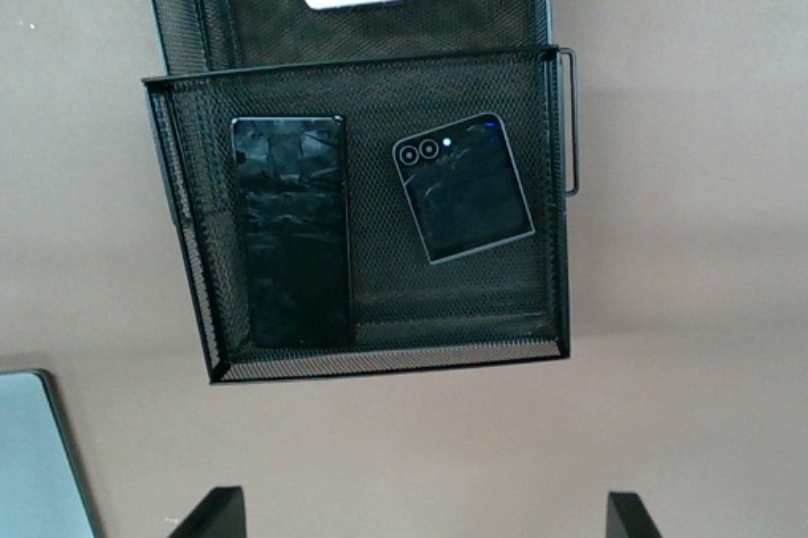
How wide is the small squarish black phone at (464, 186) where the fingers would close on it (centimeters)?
Looks like 7.6 cm.
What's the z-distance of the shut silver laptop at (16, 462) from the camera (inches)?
Approximately 23.6 in.
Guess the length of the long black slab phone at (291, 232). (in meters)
It's about 0.154 m long.
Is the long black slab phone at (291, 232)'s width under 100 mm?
Yes.
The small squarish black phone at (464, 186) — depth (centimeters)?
Close to 41.5 cm.
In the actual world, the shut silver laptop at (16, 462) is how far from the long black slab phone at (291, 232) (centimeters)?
Around 43.8 cm, point to point.
